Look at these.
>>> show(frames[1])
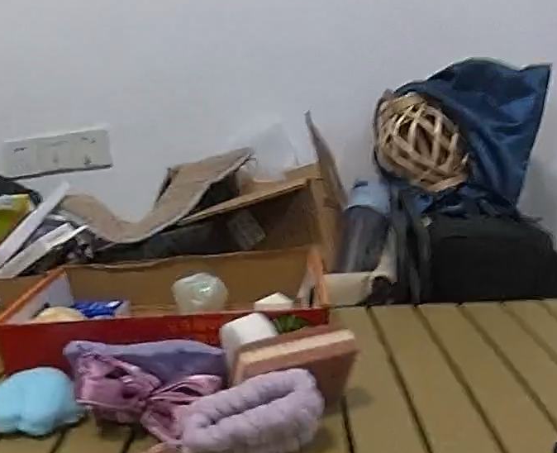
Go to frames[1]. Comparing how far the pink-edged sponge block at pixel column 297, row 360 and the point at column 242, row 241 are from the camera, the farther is the point at column 242, row 241.
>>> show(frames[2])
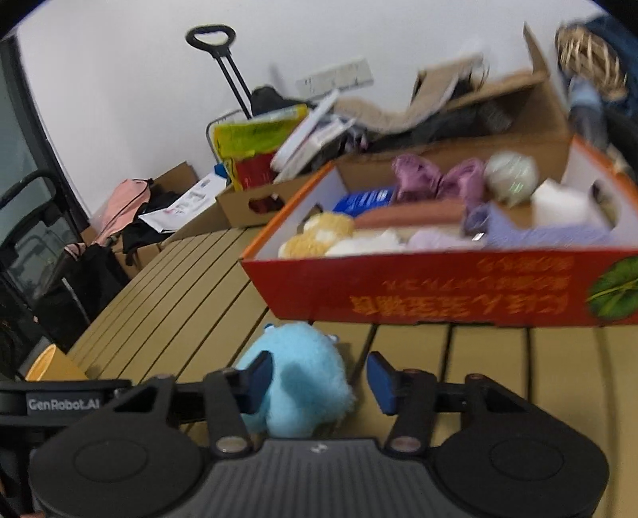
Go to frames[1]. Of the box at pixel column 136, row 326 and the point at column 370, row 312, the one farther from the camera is the point at column 370, row 312.
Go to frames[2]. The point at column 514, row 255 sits 13.1 centimeters from the camera.
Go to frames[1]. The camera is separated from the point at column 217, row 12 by 124.3 centimeters.
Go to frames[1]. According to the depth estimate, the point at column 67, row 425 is 47.3 centimeters from the camera.
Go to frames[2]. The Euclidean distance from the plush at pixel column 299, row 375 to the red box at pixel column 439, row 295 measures 9.6 centimeters.
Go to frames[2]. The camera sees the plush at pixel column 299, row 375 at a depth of 16.5 centimeters.
